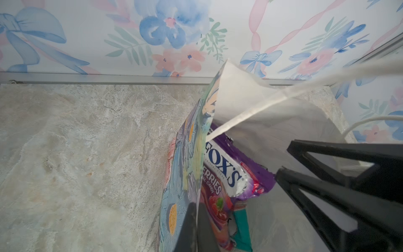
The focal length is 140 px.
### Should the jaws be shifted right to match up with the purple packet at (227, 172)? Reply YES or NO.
YES.

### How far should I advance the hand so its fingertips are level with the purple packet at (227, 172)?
Approx. 2.3 in.

